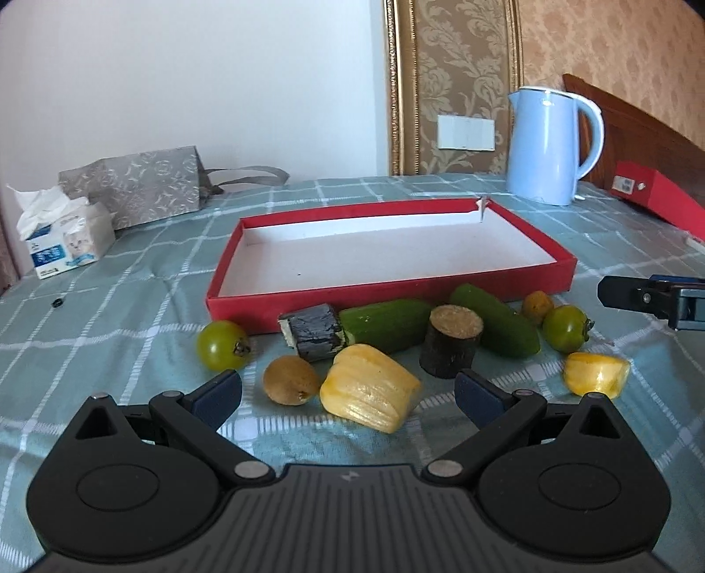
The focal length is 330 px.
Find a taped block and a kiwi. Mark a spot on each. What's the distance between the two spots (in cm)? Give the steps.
Taped block: at (315, 337), depth ≈ 19.5 cm
Kiwi: at (291, 380), depth ≈ 16.9 cm
Offset in the image plane ≈ 2.3 cm
Depth offset = 19.5 - 16.9 = 2.6 cm
Total distance = √(offset in the image plane² + depth offset²) = √(2.3² + 2.6²) = 3.5 cm
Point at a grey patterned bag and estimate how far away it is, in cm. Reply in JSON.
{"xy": [141, 187], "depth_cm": 46.6}
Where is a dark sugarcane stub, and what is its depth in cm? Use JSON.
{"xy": [450, 340], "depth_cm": 17.9}
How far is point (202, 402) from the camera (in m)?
0.095
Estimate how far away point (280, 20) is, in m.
0.593
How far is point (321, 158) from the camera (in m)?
0.803
